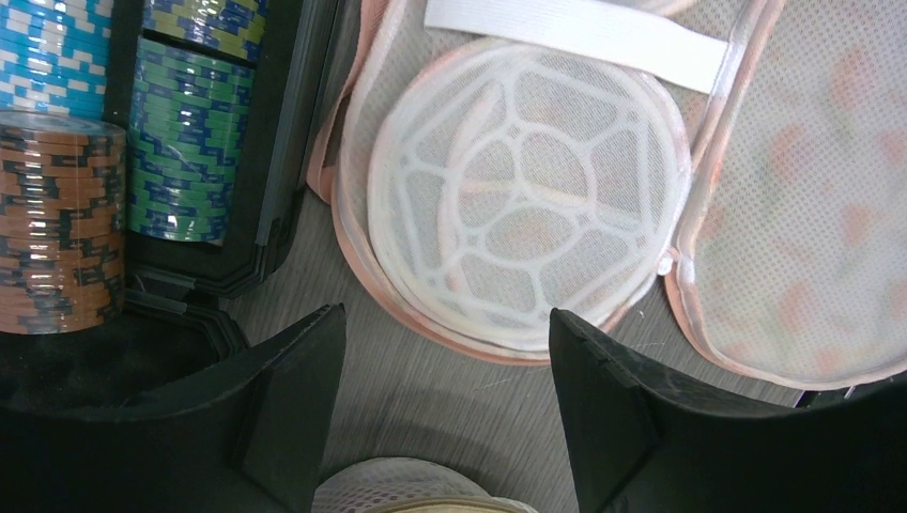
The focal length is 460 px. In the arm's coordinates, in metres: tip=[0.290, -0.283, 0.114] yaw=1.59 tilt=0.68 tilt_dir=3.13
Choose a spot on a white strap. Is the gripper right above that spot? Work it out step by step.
White strap: pixel (625, 36)
Where the gripper would land: (443, 264)
Gap right in the picture ≈ 0.083 m
Gap up in the picture ≈ 0.106 m
Picture right, in the arm's axes = (cos(yaw), sin(yaw)) = (cos(1.59), sin(1.59)) = (-0.019, 1.000)
Picture up, in the arm's axes = (-sin(yaw), cos(yaw)) = (-1.000, -0.019)
Move = gap right * picture right + gap up * picture up = 0.083 * (-0.019, 1.000) + 0.106 * (-1.000, -0.019) = (-0.108, 0.081) m
Target = tip + move = (0.290, -0.283) + (-0.108, 0.081) = (0.182, -0.202) m
Length of the move = sqrt((-0.108)^2 + 0.081^2) = 0.135 m
Lined up (within 0.02 m)? 0.135 >= 0.02, so no
